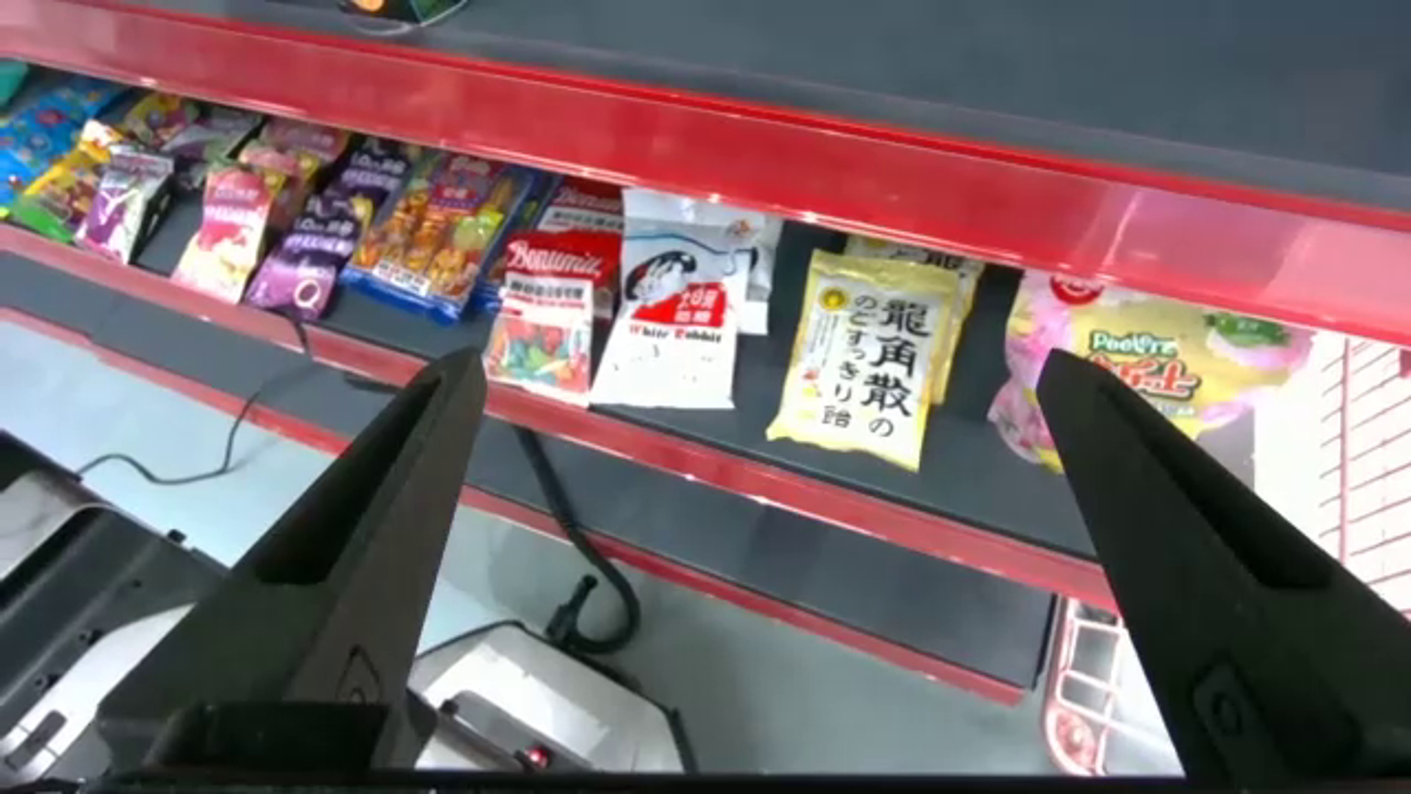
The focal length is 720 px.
- Would a ruler show the yellow packet at [878, 327] as wider than 20 cm?
(A) No (B) Yes
- A
- I want to know how far the yellow packet at [878, 327] is from the camera.
(A) 64.2 cm (B) 33.1 cm (C) 124.5 cm (D) 241.4 cm
- A
